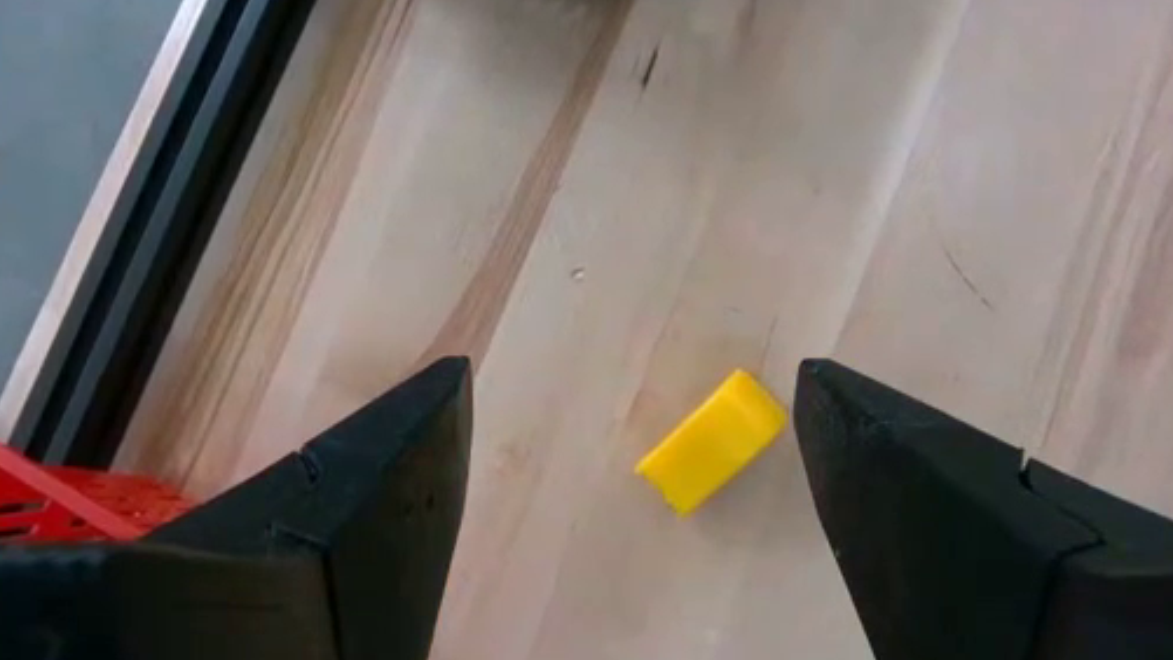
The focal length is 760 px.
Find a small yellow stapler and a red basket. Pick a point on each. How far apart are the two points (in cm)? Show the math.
Small yellow stapler: at (710, 441), depth ≈ 18.7 cm
Red basket: at (24, 490), depth ≈ 18.2 cm
Offset across the image ≈ 16.7 cm
Depth offset = 18.7 - 18.2 = 0.5 cm
Total distance = √(offset across the image² + depth offset²) = √(16.7² + 0.5²) = 16.7 cm
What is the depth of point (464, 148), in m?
0.227
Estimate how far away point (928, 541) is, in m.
0.074
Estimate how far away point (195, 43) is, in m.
0.225
